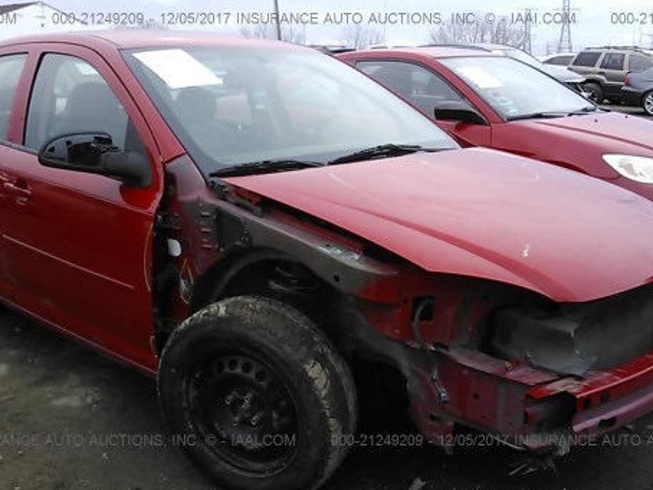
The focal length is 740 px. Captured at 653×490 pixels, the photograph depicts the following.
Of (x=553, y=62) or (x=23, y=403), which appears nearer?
(x=23, y=403)

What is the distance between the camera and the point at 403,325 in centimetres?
228

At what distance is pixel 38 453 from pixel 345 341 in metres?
1.45

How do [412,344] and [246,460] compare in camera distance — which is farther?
[246,460]

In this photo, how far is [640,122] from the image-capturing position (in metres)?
6.02

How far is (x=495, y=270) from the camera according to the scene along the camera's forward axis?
2.22 m

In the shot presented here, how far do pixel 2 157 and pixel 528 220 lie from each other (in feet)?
8.21

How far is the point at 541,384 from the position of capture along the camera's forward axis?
7.13 feet

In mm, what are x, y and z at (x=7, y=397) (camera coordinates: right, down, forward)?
(-1532, 733, 3520)

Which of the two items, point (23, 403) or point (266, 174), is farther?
point (23, 403)

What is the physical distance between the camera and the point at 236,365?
262 cm

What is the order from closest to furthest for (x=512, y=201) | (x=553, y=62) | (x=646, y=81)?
(x=512, y=201)
(x=646, y=81)
(x=553, y=62)

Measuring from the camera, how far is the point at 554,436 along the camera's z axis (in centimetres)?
221

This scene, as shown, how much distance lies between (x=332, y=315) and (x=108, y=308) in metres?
1.04

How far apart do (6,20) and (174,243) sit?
46706mm

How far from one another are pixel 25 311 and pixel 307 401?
1900 millimetres

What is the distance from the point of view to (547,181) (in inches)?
118

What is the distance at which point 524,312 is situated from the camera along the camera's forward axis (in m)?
2.34

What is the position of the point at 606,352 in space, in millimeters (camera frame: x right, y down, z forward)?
(933, 360, 2463)

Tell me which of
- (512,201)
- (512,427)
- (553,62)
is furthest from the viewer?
(553,62)

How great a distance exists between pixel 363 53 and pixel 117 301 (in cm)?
418

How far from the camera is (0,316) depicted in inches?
179

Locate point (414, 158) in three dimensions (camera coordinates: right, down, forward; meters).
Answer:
(0.37, -0.37, 3.15)
